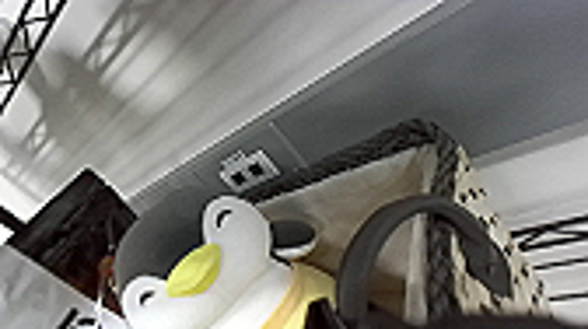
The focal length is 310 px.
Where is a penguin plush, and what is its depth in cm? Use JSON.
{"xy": [208, 274], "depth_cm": 19.0}
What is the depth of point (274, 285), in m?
0.208
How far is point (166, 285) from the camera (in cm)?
19.0
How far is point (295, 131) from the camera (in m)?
0.313
